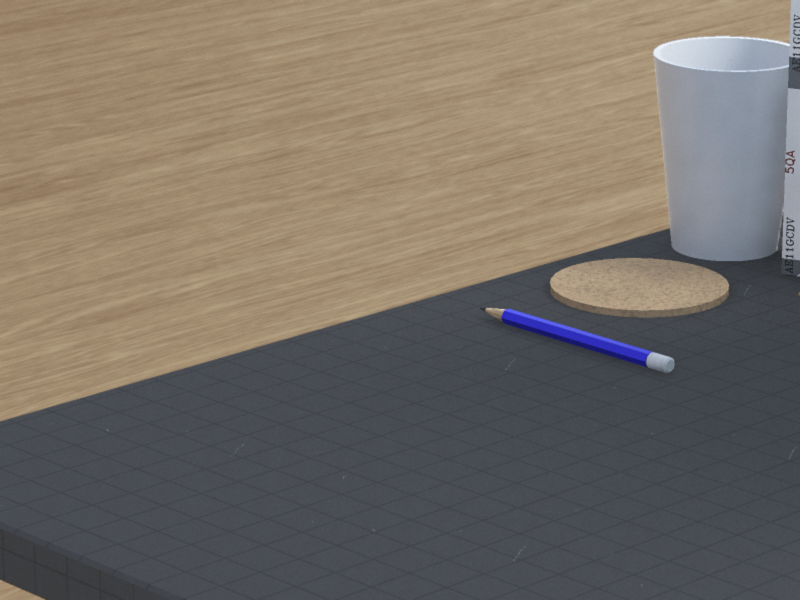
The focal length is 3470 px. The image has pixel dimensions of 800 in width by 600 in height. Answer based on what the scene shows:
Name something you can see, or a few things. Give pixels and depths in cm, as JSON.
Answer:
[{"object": "coaster", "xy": [639, 287], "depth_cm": 189.7}]

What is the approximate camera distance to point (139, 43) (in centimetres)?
641.5

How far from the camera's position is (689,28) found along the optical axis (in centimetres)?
653.9

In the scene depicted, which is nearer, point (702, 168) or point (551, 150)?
point (702, 168)

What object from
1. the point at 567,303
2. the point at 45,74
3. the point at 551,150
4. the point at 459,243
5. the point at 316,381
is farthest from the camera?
the point at 45,74

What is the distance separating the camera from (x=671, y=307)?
186.2cm

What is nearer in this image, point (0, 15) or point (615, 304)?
point (615, 304)

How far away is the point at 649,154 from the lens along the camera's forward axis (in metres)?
5.656

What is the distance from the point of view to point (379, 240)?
517.7 centimetres

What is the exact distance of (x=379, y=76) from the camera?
242.89 inches

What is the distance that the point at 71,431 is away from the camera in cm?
168.3

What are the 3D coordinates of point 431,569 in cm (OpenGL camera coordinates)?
(1.4, -11.7, -151.1)

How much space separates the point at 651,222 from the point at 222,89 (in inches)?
42.91

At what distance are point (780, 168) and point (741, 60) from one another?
0.079 meters

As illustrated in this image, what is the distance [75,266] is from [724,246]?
3160mm

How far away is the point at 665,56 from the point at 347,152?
3.702m

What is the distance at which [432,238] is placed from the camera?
5.188 metres

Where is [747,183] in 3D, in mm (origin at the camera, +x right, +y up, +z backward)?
(194, 65, -1941)
